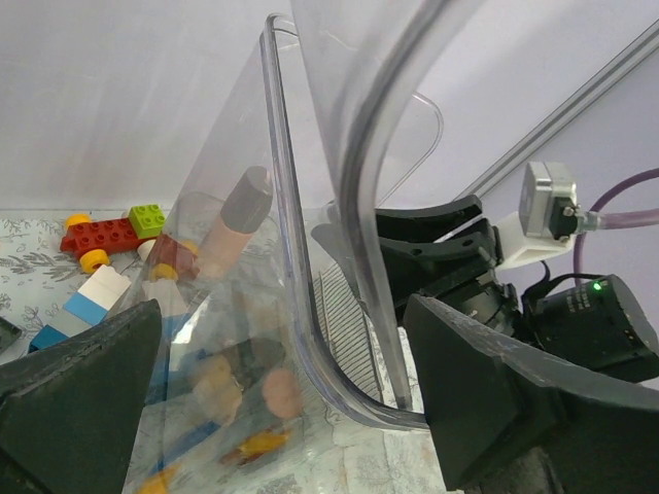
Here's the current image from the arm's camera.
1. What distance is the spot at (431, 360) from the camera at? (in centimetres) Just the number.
13
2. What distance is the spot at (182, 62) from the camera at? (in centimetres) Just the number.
40
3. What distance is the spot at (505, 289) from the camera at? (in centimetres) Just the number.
33
